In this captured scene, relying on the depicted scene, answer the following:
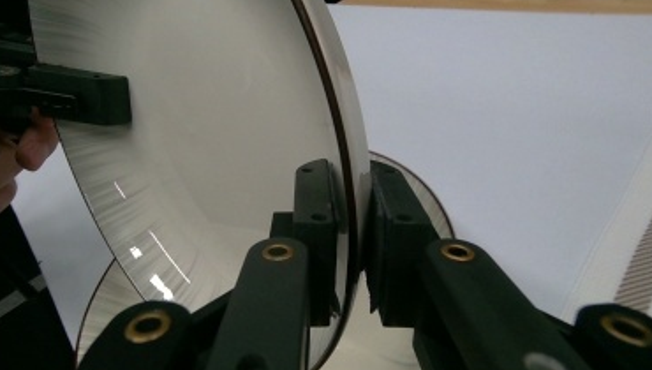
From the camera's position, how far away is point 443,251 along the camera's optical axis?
0.072 m

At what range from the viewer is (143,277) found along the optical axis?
192mm

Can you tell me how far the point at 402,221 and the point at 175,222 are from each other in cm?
14.4

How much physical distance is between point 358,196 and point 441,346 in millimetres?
34

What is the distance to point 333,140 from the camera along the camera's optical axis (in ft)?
0.378

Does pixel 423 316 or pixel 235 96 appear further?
pixel 235 96

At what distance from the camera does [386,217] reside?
7.9 centimetres

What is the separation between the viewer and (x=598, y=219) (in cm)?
20.1

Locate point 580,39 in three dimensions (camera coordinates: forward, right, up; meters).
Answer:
(0.330, 0.217, 0.124)

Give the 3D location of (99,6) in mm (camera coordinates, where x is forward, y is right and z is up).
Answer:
(158, -97, 77)

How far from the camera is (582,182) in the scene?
0.725 ft

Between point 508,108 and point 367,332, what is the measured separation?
199mm

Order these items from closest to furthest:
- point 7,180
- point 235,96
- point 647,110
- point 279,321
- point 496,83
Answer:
point 279,321
point 235,96
point 7,180
point 647,110
point 496,83

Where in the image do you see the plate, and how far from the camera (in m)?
[203,99], 0.162 m

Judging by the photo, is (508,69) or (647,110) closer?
(647,110)

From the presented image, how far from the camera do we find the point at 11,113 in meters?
0.168

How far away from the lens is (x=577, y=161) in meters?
0.233

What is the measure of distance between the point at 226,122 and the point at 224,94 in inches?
0.47
